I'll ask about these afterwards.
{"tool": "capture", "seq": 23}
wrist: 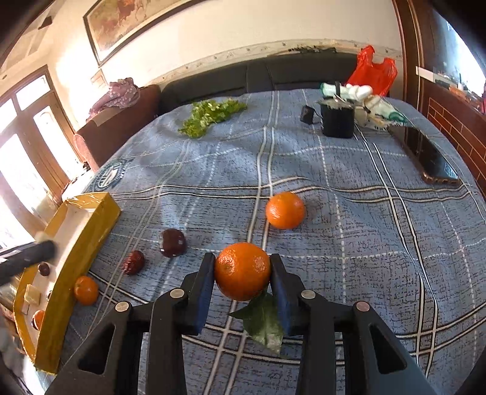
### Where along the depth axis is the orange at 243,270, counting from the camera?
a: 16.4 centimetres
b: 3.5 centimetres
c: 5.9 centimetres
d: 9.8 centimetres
d

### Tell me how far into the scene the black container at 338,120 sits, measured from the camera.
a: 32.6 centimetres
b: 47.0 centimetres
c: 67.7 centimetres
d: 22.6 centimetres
d

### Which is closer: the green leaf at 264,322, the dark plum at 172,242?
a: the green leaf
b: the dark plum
a

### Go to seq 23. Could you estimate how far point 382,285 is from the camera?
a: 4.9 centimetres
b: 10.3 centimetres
b

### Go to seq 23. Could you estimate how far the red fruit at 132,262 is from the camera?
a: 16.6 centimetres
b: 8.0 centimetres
a

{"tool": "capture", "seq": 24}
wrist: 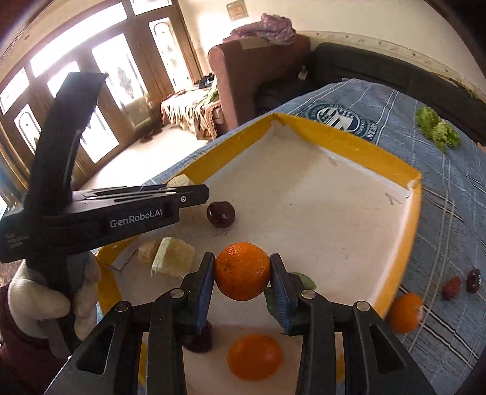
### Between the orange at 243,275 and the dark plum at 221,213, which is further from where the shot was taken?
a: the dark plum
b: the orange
a

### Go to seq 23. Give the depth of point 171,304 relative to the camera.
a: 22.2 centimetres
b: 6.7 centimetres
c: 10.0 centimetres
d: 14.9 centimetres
b

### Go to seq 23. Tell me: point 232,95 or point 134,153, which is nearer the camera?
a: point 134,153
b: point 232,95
a

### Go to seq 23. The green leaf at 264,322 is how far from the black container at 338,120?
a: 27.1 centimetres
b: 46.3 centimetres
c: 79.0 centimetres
a

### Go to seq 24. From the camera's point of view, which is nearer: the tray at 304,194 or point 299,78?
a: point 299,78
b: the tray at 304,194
b

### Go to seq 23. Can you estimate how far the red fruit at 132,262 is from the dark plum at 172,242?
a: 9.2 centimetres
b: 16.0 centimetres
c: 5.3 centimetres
c

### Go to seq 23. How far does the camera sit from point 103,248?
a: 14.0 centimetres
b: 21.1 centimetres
b

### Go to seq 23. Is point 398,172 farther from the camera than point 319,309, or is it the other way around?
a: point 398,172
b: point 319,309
a

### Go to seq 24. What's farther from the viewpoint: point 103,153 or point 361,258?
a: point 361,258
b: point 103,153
b

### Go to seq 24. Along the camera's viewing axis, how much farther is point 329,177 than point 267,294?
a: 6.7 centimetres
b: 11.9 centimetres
a

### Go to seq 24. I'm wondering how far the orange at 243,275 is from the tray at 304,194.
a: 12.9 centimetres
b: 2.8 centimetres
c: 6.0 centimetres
a

